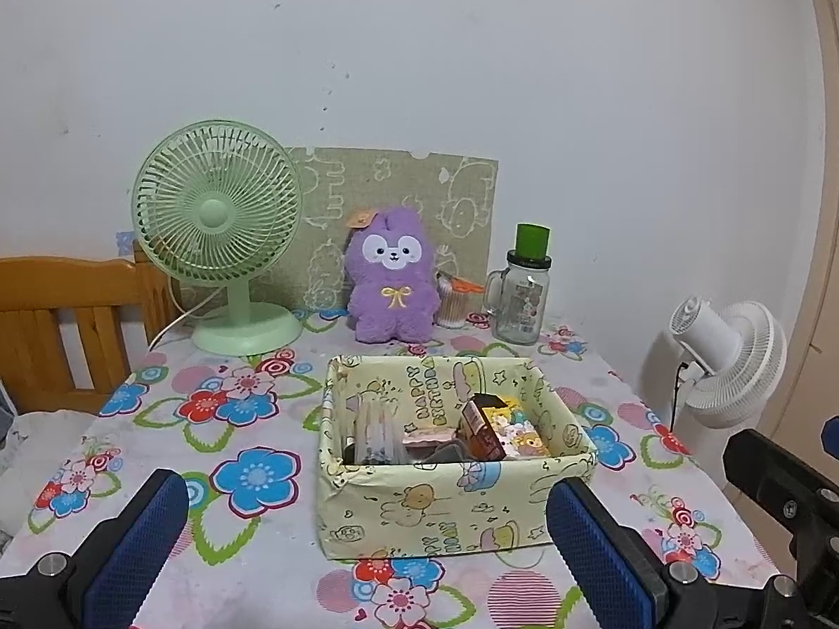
[INFO] width of the purple plush toy: 5 in.
[INFO] the box seen at (374, 510) distance to camera: 11 in.
